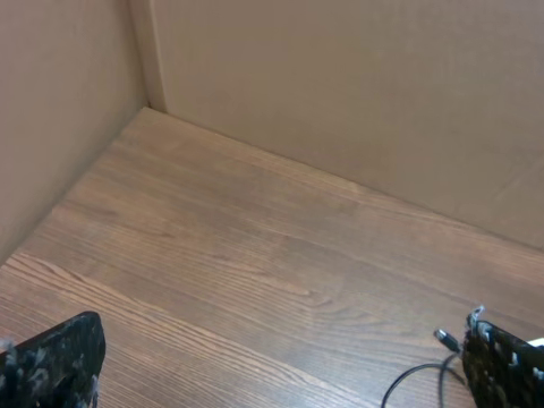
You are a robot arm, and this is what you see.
Tell me how far into the scene the point at [400, 71] sits, measured from the camera. Roughly is fine.
53 cm
Give me the range from the camera to the point at [425, 50]. Roughly is fine.
50 cm
So which is further, the point at [11, 152] or the point at [279, 217]?
the point at [279, 217]
Find which of the point at [382, 178] and the point at [126, 320] lies farther from the camera.
the point at [382, 178]
camera to the point at [112, 359] distance pls
Roughly is fine.
54 cm
